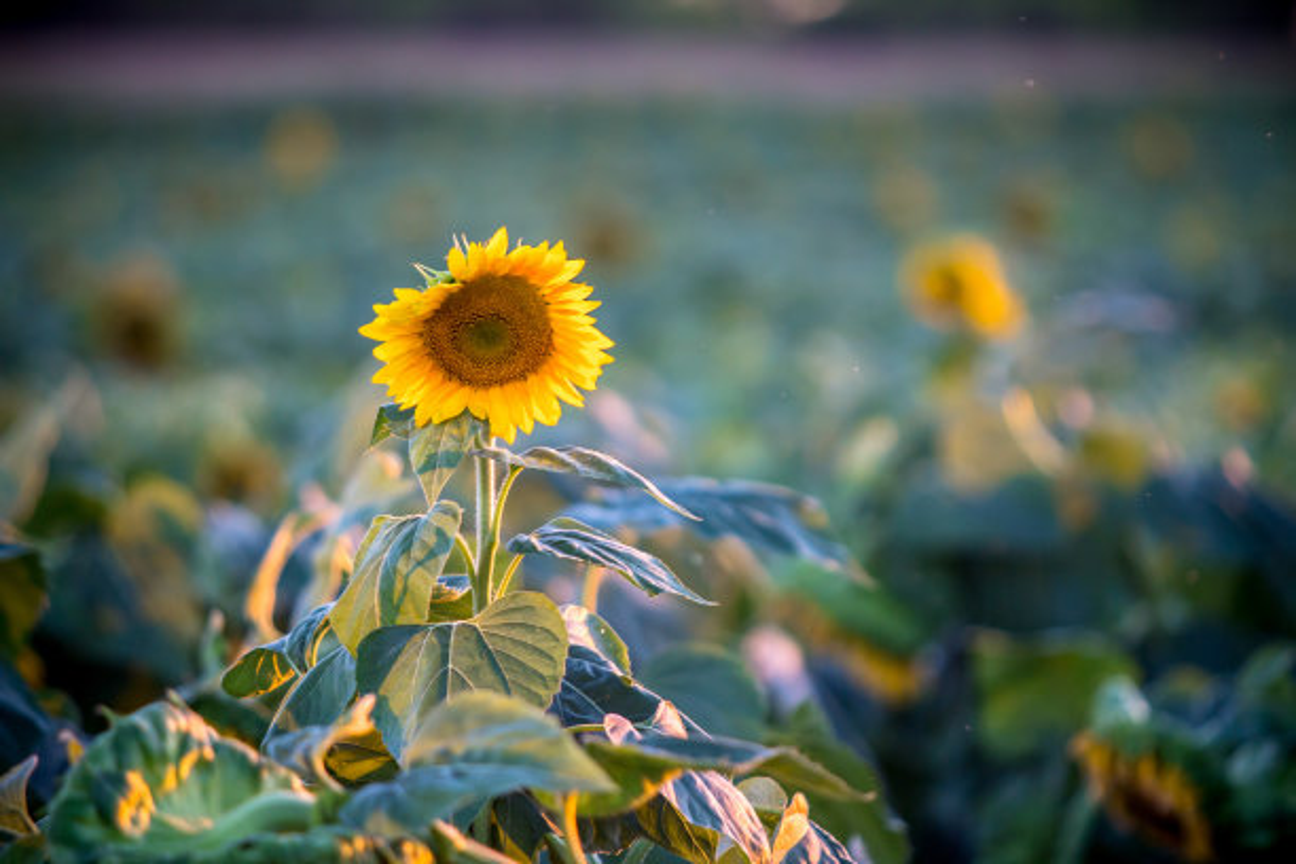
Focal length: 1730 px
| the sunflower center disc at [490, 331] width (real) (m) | 0.080 |
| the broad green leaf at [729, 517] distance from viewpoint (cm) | 129.1 |
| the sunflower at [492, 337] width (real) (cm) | 14.4 |
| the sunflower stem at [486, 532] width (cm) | 1.4 |
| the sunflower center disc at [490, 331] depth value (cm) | 113.7 |
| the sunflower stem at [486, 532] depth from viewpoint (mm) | 1142 |
